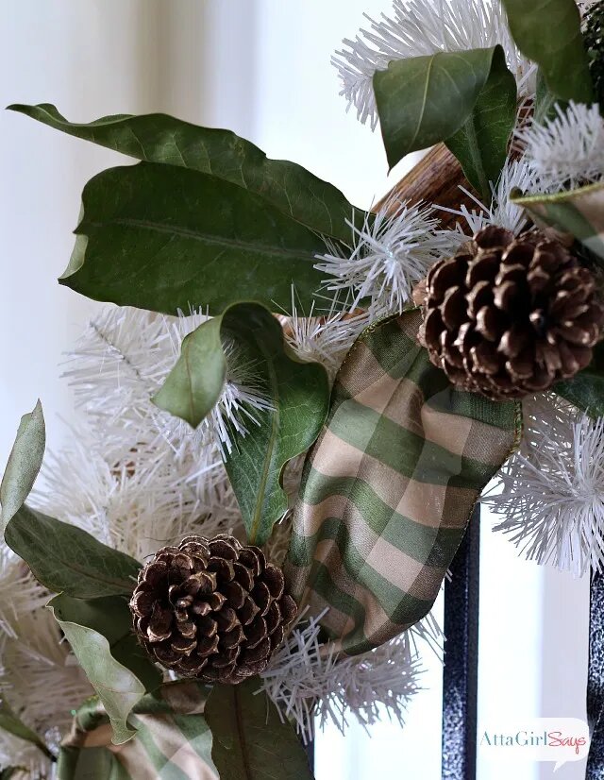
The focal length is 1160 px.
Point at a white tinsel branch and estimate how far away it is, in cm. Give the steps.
Location: (344, 678)
Opposite edges: (263, 689), (439, 646)
Apparent size = sqrt((439 - 263)^2 + (689 - 646)^2) = 181 px
Physical size ≈ 7.6 cm
Distance from the camera = focal length * physical size / apparent size = 1160 * 7.6 / 181 = 48.7 cm
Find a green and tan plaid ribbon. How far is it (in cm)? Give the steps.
Location: (392, 486)
Opposite edges: (343, 651), (417, 311)
Apparent size = sqrt((417 - 343)^2 + (651 - 311)^2) = 348 px
Physical size ≈ 13.0 cm
Distance from the camera = focal length * physical size / apparent size = 1160 * 13.0 / 348 = 43.3 cm
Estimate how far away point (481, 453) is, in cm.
42.0
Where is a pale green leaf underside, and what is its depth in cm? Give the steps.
Location: (101, 657)
Opposite edges: (80, 601), (133, 735)
Apparent size = sqrt((133 - 80)^2 + (735 - 601)^2) = 144 px
Physical size ≈ 5.1 cm
Distance from the camera = focal length * physical size / apparent size = 1160 * 5.1 / 144 = 41.1 cm
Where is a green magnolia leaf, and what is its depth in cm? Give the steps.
Location: (215, 162)
Opposite edges: (11, 106), (360, 213)
Apparent size = sqrt((360 - 11)^2 + (213 - 106)^2) = 365 px
Physical size ≈ 13.7 cm
Distance from the camera = focal length * physical size / apparent size = 1160 * 13.7 / 365 = 43.5 cm
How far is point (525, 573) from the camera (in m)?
0.561
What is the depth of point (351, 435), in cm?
43.6
